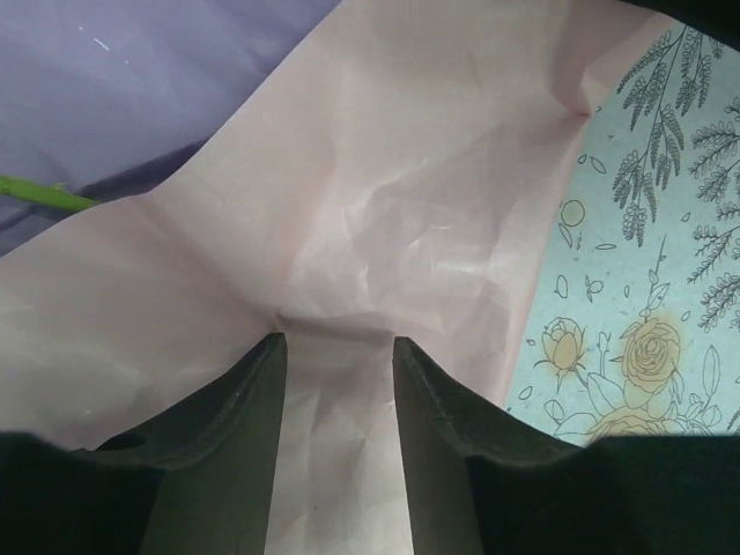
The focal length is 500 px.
Query: Depth estimate for the surface at 201,472, please. Give it in centimetres.
Result: 6.1 cm
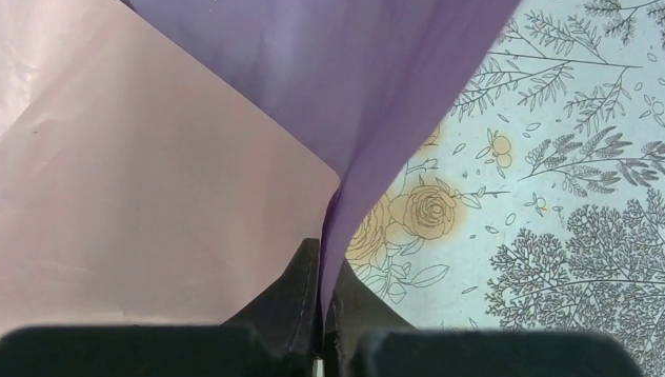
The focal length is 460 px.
Query: Depth estimate for the surface at 0,137, please. Give it in centimetres.
Result: 17.4 cm
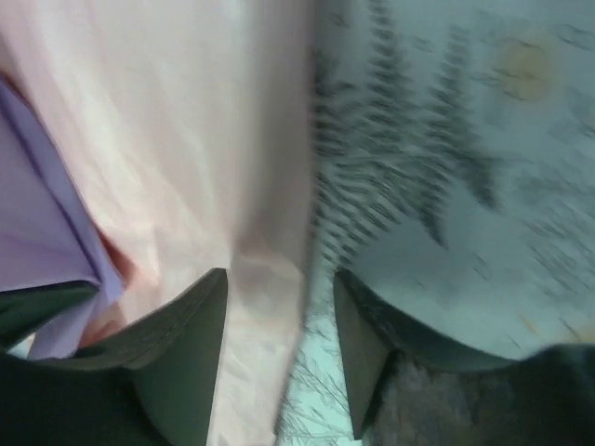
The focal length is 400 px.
Query: Depth estimate for the surface at 522,160, please. Give it in centimetres.
Result: 10.5 cm
